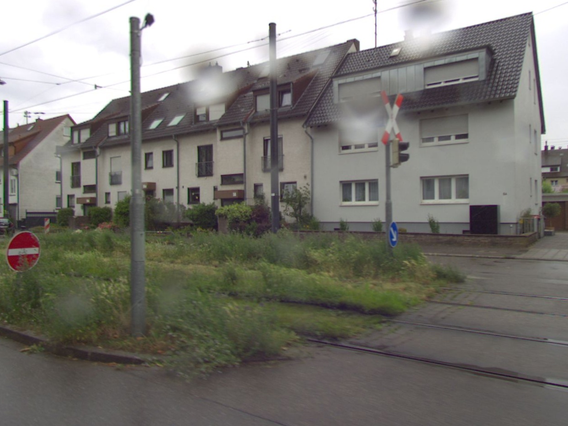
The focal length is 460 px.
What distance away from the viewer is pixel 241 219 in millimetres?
25877

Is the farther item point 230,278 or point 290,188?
point 290,188

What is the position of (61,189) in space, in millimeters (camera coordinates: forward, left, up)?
(49268, 23968, 2443)

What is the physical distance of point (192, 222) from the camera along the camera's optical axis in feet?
96.2

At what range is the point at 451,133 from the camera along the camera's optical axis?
21402mm

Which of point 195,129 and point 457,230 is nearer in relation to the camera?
point 457,230

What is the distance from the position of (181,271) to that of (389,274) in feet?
17.5

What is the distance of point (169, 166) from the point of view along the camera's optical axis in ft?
124

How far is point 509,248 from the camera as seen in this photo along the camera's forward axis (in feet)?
54.5

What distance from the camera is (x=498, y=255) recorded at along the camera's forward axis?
15094 millimetres

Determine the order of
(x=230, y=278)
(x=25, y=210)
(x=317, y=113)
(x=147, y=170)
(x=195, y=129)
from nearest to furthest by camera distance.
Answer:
(x=230, y=278)
(x=317, y=113)
(x=195, y=129)
(x=147, y=170)
(x=25, y=210)

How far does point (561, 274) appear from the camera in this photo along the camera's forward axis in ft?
32.9

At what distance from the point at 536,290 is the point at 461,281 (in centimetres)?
143

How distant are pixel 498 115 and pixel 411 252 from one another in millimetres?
12709

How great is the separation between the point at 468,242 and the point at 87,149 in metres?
31.0

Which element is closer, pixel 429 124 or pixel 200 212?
pixel 429 124

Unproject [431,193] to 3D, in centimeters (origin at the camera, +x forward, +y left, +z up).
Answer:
(2237, -725, 93)

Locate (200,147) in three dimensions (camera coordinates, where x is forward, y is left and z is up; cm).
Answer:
(3105, 566, 432)

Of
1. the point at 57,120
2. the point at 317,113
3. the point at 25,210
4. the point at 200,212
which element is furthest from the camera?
the point at 57,120

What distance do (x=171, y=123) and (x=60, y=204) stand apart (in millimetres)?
22442

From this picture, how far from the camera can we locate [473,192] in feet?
67.8

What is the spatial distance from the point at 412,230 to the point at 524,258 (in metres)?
8.25

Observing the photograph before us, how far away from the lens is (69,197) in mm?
40560
